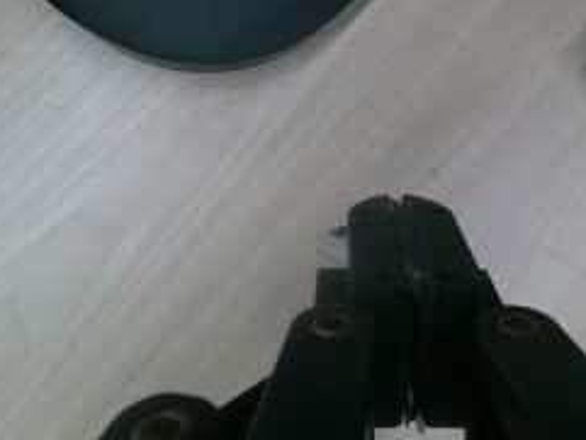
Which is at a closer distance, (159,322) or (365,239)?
(365,239)

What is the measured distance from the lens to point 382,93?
245 millimetres

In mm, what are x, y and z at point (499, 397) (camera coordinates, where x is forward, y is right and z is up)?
(63, 25, -22)

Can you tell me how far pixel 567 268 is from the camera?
0.900 ft

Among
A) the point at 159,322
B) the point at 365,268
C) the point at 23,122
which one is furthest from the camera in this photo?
the point at 159,322

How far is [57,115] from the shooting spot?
0.748ft

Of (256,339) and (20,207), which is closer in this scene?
(20,207)

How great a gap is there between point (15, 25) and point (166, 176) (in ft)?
0.272

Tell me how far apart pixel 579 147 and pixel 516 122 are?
1.59 inches

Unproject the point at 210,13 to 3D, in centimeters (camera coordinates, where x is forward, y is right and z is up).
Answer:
(23.0, -3.5, 8.9)

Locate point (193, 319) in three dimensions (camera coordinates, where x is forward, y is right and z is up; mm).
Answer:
(249, -45, -46)

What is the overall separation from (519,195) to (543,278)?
4.8cm

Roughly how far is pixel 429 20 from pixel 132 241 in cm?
17.0

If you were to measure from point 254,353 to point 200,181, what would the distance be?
0.281 feet

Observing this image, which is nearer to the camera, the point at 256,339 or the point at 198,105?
the point at 198,105

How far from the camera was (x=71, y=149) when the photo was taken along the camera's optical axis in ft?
0.758

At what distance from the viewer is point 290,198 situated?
0.810ft

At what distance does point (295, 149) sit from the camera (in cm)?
24.4

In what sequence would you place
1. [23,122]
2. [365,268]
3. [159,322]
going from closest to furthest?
[365,268] < [23,122] < [159,322]

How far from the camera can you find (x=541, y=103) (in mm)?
257

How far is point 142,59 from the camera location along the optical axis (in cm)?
22.3

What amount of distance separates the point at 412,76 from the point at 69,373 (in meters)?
0.206

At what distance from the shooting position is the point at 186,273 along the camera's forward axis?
246mm
